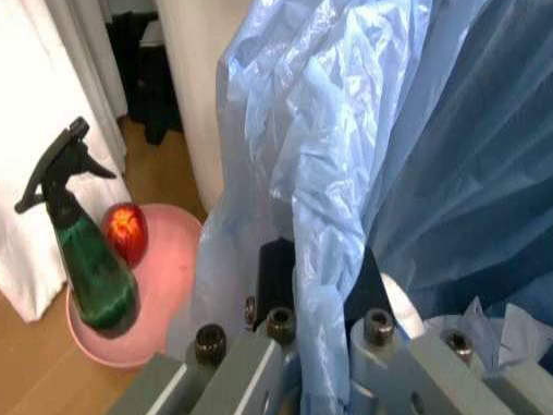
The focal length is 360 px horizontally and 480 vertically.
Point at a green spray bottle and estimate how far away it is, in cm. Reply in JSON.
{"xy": [105, 287], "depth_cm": 45.5}
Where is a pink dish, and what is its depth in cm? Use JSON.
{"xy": [166, 269], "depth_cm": 54.3}
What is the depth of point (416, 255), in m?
0.259
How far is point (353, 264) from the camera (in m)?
0.104
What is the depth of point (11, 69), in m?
0.378
